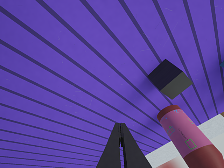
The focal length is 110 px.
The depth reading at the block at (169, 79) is 0.17 m.
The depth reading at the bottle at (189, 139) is 0.22 m.
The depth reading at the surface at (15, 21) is 0.12 m.
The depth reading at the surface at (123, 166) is 0.49 m.
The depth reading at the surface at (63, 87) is 0.18 m.
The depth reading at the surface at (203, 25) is 0.17 m.
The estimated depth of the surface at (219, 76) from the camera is 0.26 m.
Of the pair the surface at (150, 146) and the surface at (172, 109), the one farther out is the surface at (150, 146).
